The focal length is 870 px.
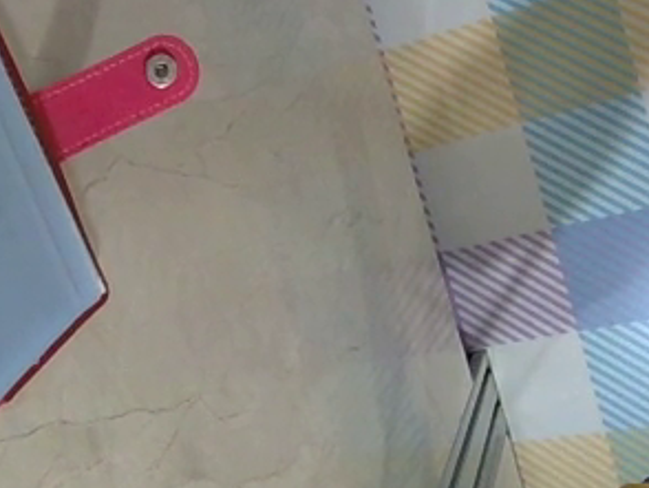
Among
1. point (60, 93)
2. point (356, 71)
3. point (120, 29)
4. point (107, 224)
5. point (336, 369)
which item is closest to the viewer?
point (60, 93)

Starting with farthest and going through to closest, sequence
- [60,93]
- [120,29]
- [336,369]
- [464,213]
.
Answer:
[464,213]
[336,369]
[120,29]
[60,93]

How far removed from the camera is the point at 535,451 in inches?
30.88

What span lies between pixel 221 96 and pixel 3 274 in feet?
0.611

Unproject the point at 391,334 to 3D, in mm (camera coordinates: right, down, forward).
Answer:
(38, 53, 528)

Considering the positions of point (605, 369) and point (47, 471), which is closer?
point (47, 471)

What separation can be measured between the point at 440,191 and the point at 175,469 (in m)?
0.514

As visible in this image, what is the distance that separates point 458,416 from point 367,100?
230 millimetres

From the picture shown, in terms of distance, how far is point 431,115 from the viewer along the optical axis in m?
0.741

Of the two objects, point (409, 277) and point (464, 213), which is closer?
point (409, 277)

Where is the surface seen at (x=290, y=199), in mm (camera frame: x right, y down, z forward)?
(-17, -21, 418)

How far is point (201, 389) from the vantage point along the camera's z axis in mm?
302

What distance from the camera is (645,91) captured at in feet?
2.283

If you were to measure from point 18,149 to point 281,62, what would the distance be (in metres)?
0.249

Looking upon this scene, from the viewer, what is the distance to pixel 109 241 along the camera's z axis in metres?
0.265

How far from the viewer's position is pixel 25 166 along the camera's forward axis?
0.716ft

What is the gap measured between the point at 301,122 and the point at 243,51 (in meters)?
0.065

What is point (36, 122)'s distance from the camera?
232mm

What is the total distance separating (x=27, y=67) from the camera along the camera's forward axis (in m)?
0.242

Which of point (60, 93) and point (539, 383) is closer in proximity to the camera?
point (60, 93)

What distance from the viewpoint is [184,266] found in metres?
0.308

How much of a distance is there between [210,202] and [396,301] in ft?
0.766

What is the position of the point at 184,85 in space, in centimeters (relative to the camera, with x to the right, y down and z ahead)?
(-4.3, -4.8, 26.0)
